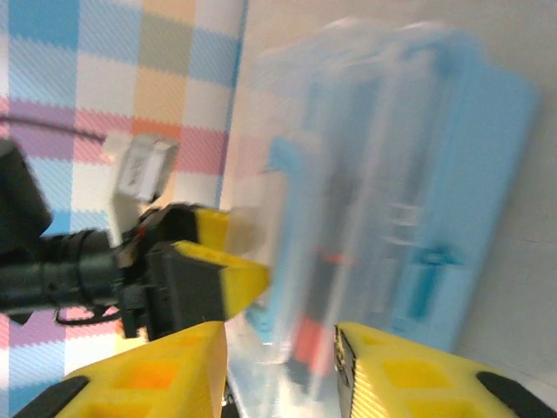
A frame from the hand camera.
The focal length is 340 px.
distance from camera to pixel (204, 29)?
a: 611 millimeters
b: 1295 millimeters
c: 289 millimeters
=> a: 611 millimeters
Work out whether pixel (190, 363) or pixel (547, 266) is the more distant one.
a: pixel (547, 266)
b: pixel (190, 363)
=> a: pixel (547, 266)
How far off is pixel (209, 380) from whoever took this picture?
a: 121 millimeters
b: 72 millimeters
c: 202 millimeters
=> b: 72 millimeters
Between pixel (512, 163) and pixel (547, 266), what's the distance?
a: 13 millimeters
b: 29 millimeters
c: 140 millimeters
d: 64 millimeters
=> d: 64 millimeters
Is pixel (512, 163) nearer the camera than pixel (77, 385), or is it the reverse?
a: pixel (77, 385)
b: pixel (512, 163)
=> a: pixel (77, 385)
